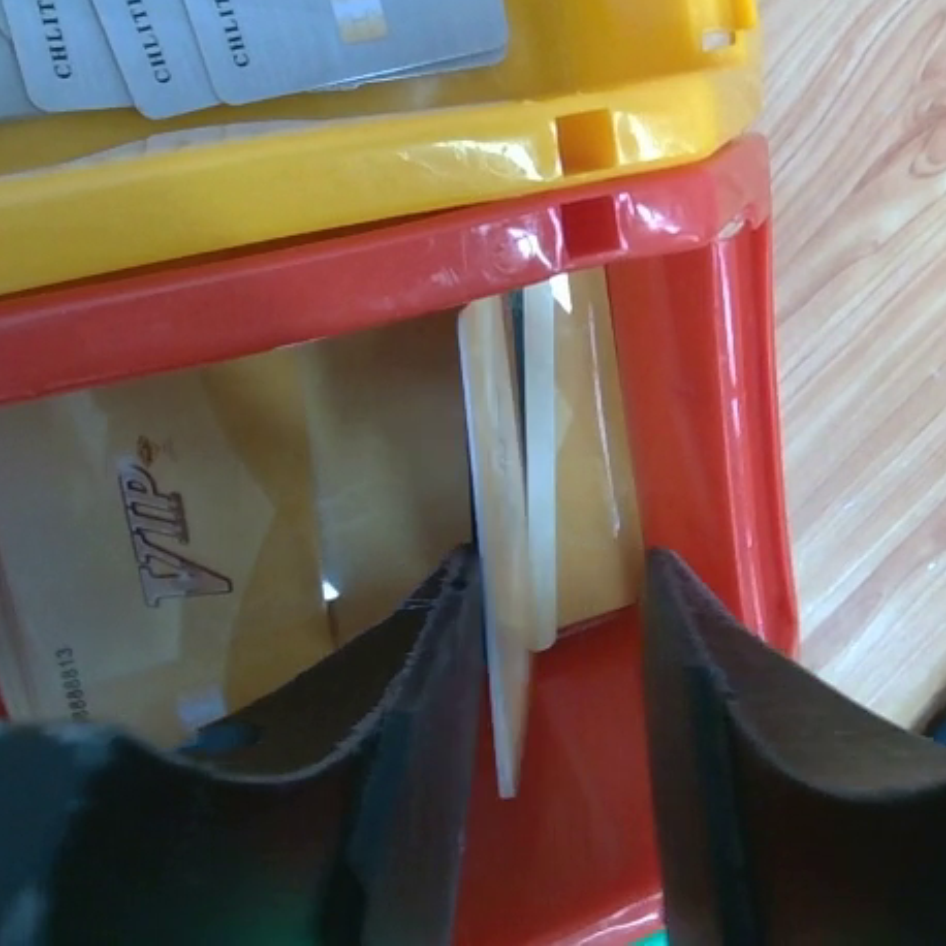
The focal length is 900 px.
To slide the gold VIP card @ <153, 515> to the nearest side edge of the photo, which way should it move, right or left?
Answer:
left
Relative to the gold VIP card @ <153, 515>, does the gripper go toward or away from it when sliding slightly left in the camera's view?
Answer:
toward
